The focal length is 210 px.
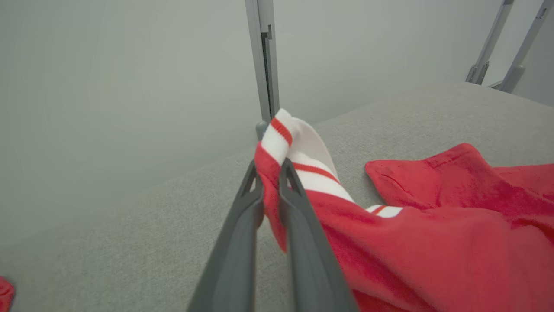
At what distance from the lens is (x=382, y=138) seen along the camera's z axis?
35.0cm

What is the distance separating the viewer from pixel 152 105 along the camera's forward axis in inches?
16.53

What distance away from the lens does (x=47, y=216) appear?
417 mm

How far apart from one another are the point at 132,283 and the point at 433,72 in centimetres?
99.3

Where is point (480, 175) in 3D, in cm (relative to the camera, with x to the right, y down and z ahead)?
(23.6, 2.8, 23.6)

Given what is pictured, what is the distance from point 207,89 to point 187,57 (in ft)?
0.235

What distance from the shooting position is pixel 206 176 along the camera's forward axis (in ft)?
1.025

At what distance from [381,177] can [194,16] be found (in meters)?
0.411

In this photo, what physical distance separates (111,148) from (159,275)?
0.339 metres

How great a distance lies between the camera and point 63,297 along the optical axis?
0.188 m

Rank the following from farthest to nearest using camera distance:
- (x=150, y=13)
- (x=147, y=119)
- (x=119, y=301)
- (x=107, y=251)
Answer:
(x=147, y=119) > (x=150, y=13) > (x=107, y=251) > (x=119, y=301)

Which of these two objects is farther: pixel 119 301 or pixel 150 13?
pixel 150 13

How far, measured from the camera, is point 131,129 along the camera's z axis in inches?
16.67

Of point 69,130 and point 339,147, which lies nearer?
point 339,147

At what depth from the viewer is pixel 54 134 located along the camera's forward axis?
368 millimetres

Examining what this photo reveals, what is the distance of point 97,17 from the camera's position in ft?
1.048

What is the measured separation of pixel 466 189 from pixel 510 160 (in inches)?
5.13

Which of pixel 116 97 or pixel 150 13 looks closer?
pixel 150 13

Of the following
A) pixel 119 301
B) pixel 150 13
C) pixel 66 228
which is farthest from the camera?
pixel 150 13

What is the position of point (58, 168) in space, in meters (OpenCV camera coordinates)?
(-0.426, 0.033, 0.394)

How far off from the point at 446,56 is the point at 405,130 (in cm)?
61.1

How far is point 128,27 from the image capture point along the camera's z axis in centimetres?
34.5

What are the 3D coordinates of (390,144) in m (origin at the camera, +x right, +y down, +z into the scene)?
(0.180, -0.010, 0.334)
